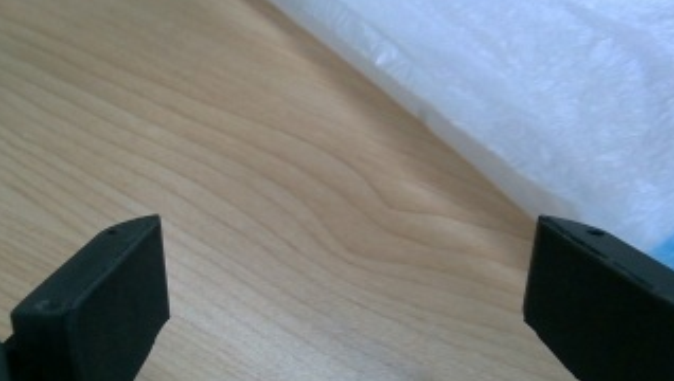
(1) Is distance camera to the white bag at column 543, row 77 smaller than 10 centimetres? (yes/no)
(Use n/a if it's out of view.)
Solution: no
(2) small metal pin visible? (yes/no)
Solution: no
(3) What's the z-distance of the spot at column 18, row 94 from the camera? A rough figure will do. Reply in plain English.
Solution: It's roughly 19 centimetres from the lens.
